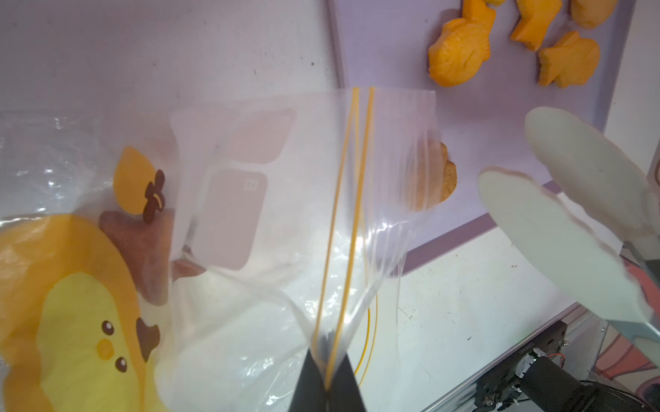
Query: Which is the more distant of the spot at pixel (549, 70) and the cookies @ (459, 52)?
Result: It's the spot at pixel (549, 70).
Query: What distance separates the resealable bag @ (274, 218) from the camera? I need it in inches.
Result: The camera is 6.3 in from the resealable bag @ (274, 218).
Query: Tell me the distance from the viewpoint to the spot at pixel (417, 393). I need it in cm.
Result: The spot at pixel (417, 393) sits about 31.1 cm away.
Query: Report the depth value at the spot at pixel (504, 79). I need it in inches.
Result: About 8.4 in.
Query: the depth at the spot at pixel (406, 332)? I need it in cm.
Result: About 26.4 cm.
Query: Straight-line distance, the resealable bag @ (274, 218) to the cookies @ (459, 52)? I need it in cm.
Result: roughly 15.9 cm
